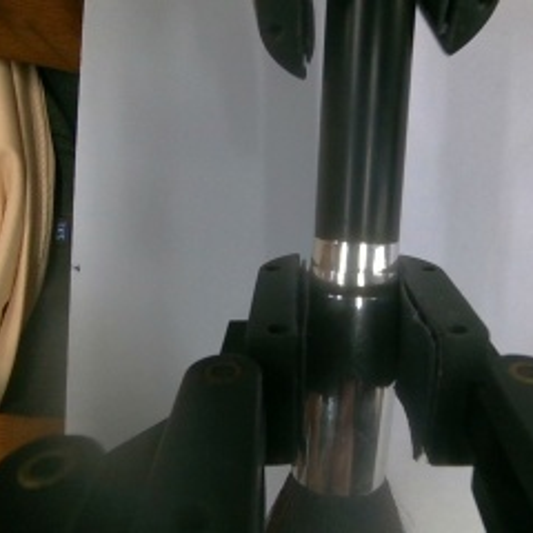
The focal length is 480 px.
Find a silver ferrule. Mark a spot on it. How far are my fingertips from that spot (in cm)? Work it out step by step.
Where the fingertips would meet: pixel (341, 294), depth ≈ 11.2 cm
Silver ferrule: pixel (347, 263), depth ≈ 7.6 cm
Forward = object depth − fingertip depth = 7.6 − 11.2 = -3.6 cm
Right of the fingertips ≈ -0.2 cm
Down from the fingertips ≈ -0.7 cm
Straight-line distance = √(forward² + right² + down²) = √((-3.6)² + (-0.2)² + (-0.7)²) = 3.7 cm
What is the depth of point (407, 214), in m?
0.158
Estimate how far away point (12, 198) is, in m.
0.212
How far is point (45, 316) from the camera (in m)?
0.230
